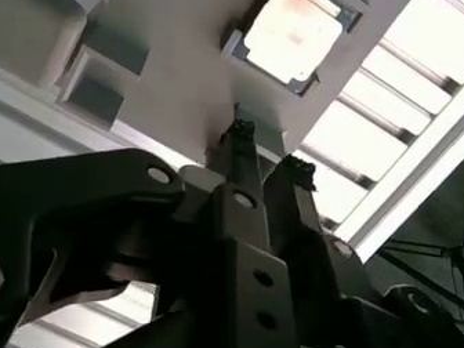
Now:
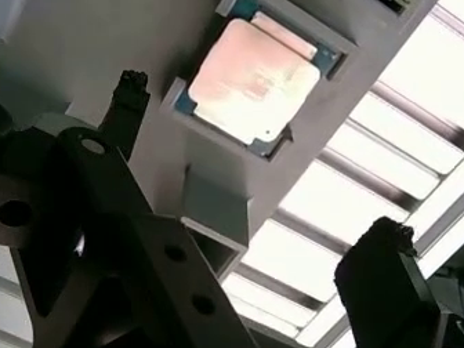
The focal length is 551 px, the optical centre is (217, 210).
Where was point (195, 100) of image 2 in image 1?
[248, 47]
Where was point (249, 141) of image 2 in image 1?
[287, 81]
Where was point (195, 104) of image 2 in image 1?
[248, 50]
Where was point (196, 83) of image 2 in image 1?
[250, 34]
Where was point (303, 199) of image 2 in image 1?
[323, 134]
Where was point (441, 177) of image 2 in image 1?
[432, 116]
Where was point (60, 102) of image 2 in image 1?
[142, 50]
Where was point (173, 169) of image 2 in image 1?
[224, 106]
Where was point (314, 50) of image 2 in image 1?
[338, 10]
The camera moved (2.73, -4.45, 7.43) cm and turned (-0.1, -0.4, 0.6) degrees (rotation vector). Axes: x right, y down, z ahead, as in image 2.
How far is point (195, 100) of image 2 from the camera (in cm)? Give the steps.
In image 1: (248, 47)
Lens distortion: small
Corrected for the turn = (248, 47) rotated by (0.1, 0.4, -0.6) degrees = (250, 46)
Shift in x = 250 − 195 = 55 px
Pixels from centre = 250 − 217 = 33 px
Depth = (focal length × move right − pixels from centre × move ahead) ÷ shift = (551 × 2.73 − 33 × 7.43) ÷ 55 = (1504.23 − 245.19) ÷ 55 = 1259.04 ÷ 55 = 22.9 cm
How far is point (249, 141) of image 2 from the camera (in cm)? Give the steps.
In image 1: (287, 81)
Lens distortion: small
Corrected for the turn = (287, 81) rotated by (0.1, 0.4, -0.6) degrees = (290, 79)
Shift in y = 79 − 141 = -62 px
Pixels from centre = 79 − 210 = -131 px
Depth = (focal length × move down − pixels from centre × move ahead) ÷ shift = (551 × (-4.45) − (-131) × 7.43) ÷ (-62) = (-2451.95 − (-973.33)) ÷ (-62) = -1478.62 ÷ (-62) = 23.8 cm
